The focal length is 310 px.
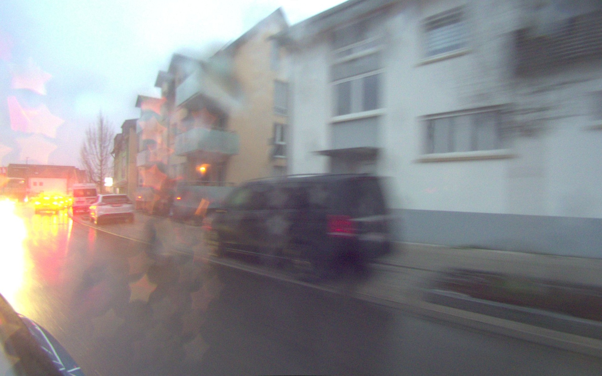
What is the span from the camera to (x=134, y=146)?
3027cm

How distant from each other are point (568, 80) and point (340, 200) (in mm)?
3344

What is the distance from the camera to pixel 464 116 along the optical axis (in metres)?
8.40

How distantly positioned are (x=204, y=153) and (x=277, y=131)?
6.45 metres

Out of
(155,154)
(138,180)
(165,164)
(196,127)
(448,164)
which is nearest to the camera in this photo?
(448,164)

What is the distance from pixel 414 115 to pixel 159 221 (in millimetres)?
16371

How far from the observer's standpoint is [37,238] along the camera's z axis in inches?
475

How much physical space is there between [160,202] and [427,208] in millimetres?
18834

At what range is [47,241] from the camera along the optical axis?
11179 millimetres

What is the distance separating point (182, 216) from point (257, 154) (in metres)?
6.04

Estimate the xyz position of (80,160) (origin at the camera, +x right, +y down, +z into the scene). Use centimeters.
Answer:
(-1462, -175, 2115)

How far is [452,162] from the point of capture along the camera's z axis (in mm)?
8459

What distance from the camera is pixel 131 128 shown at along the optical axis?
31.9 meters

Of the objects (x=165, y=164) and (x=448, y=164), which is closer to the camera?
(x=448, y=164)

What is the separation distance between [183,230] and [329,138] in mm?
7975

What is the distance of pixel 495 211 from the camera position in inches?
307

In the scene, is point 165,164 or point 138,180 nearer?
point 165,164

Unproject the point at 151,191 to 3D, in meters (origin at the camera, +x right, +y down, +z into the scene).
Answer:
(-10.26, 0.29, 22.17)

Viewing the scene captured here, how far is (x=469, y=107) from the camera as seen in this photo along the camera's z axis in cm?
825

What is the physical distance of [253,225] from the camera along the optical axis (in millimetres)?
6523

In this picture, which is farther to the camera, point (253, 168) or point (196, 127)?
point (253, 168)

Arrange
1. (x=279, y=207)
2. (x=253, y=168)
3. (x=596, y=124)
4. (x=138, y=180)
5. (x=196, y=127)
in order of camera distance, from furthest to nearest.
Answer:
(x=138, y=180)
(x=253, y=168)
(x=196, y=127)
(x=596, y=124)
(x=279, y=207)

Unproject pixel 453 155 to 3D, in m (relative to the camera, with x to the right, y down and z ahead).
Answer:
(4.28, -0.82, 8.53)
